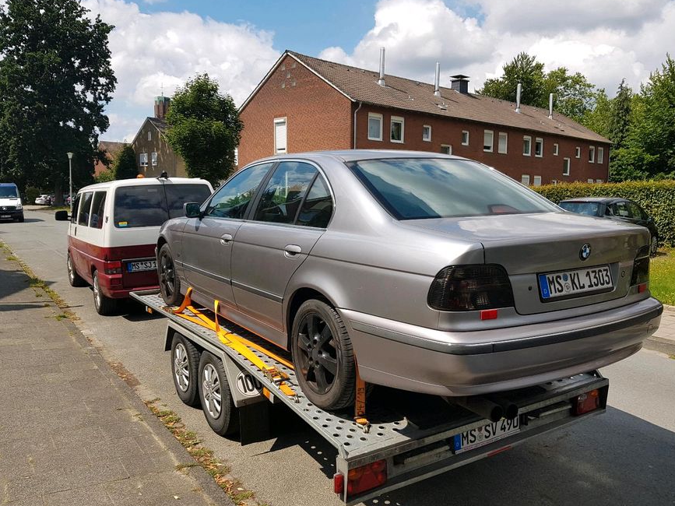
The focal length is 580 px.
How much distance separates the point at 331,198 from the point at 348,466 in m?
1.54

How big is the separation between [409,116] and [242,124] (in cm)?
1164

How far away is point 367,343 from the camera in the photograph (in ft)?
9.33

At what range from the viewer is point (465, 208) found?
3.28 meters

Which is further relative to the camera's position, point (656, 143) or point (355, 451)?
point (656, 143)

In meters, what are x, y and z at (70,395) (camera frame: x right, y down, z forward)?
(-2.33, 1.24, 5.09)

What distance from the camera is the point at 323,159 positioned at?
373cm

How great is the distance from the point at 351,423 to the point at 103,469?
5.92ft

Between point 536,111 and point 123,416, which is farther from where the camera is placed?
point 536,111

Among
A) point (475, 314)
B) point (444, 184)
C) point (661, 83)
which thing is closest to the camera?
point (475, 314)

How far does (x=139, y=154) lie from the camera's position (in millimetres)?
62784

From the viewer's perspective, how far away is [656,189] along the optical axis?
17787mm

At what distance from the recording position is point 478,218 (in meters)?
3.12

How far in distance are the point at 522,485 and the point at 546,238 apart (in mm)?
1737

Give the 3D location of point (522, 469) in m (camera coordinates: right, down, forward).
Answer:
(1.22, 1.43, 3.82)

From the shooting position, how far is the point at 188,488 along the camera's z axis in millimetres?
3510

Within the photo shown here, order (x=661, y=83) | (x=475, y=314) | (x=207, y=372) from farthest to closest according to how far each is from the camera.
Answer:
(x=661, y=83) > (x=207, y=372) > (x=475, y=314)

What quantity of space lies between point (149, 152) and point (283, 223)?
201 ft

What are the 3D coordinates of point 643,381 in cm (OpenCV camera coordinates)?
(300, 125, 562)

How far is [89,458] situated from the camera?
3.86 metres

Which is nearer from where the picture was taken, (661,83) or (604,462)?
(604,462)

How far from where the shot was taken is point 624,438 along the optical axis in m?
4.26

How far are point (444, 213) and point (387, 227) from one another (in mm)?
385
